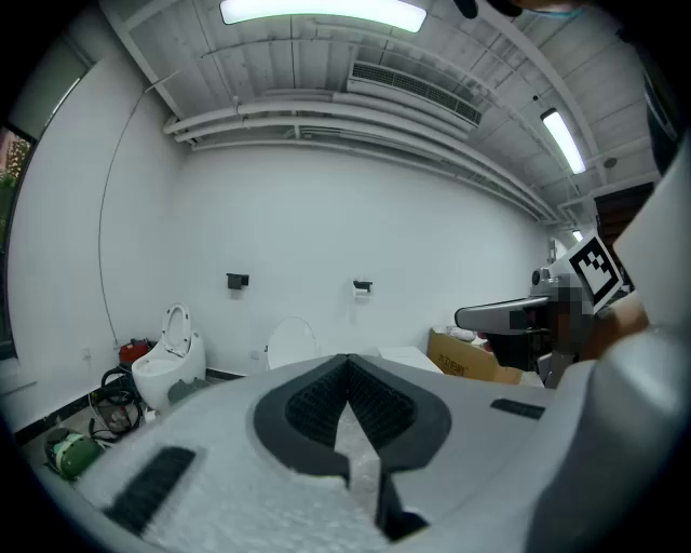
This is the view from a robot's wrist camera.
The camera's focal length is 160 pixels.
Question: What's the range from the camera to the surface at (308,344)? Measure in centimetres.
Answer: 111.5

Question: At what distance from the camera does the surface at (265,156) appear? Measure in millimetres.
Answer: 1435

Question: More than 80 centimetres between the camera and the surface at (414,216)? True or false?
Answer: true

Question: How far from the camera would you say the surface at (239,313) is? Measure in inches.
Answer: 53.9

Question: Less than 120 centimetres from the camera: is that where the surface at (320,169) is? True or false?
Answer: false

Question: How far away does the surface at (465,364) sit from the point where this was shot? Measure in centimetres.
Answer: 106.7

